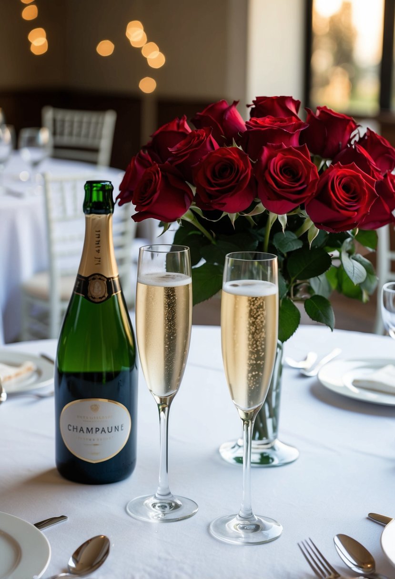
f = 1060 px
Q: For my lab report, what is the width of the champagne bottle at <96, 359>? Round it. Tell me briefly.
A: Maybe 8 cm.
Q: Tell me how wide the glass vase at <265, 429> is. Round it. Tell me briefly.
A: 8 cm or so.
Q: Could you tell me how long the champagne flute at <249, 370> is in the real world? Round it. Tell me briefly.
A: Maybe 27 cm.
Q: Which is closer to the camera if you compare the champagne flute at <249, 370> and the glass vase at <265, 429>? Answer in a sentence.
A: That would be the champagne flute.
